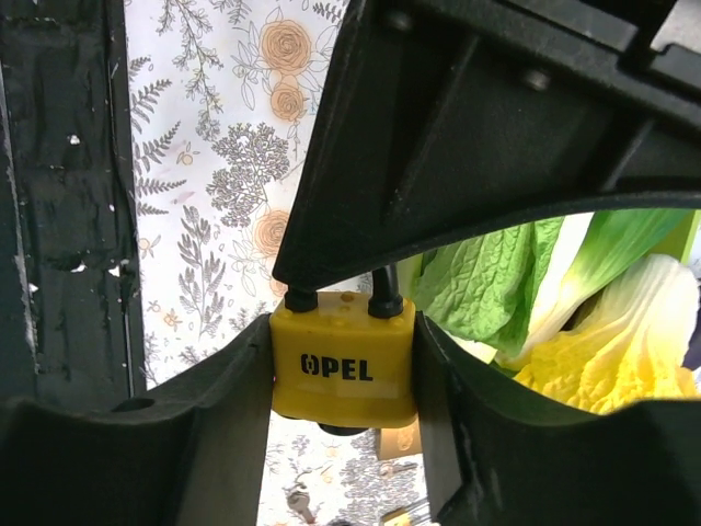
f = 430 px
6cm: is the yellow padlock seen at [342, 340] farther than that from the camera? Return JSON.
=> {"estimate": true}
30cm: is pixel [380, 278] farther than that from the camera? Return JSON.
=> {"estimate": false}
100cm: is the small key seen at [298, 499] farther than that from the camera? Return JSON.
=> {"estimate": false}
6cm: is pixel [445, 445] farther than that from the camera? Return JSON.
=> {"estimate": true}
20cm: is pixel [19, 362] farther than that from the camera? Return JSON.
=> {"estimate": true}
